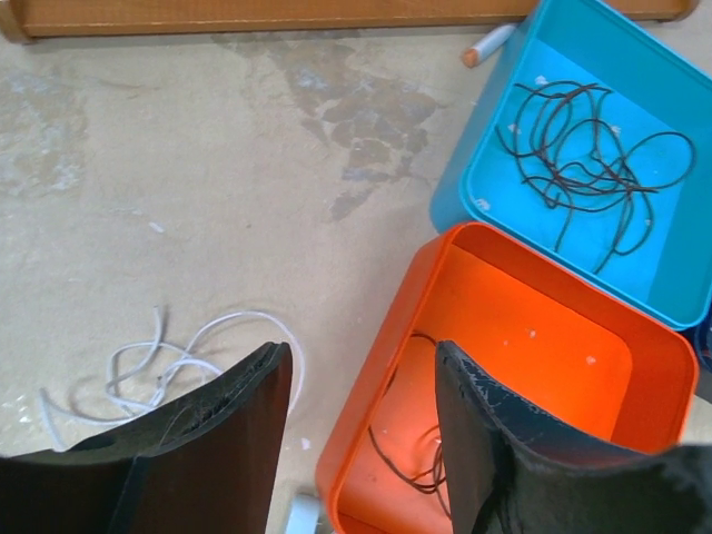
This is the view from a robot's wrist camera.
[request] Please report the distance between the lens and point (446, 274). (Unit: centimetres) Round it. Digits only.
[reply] 32
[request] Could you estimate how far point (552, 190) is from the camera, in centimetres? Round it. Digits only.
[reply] 35
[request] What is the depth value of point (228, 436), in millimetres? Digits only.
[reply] 89
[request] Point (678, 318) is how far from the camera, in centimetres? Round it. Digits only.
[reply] 31
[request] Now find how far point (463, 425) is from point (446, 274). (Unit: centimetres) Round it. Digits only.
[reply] 23
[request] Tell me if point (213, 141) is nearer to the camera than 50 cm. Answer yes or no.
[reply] yes
